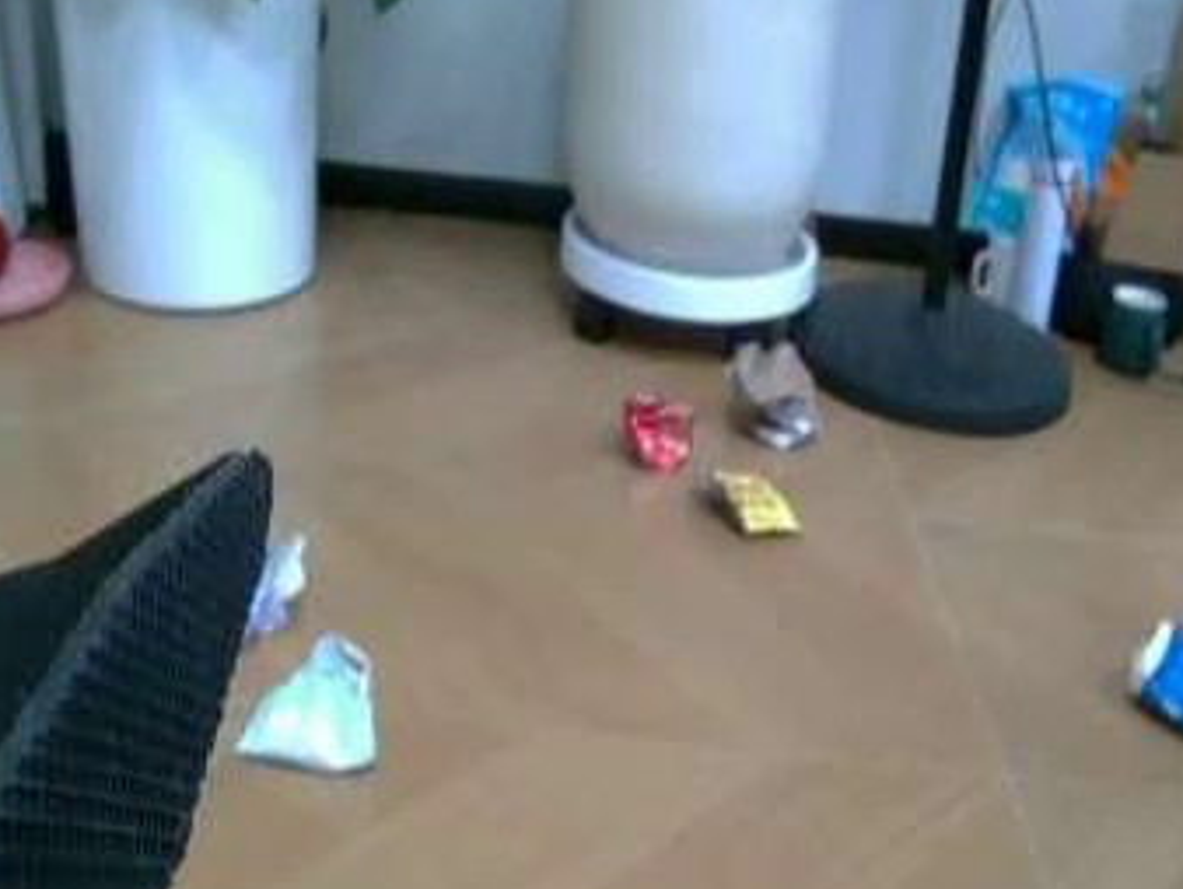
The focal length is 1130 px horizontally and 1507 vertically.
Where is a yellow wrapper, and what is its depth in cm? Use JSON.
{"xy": [750, 498], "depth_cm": 128.3}
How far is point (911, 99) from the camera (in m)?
2.058
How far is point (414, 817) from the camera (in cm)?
88.4
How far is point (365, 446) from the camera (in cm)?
135.5
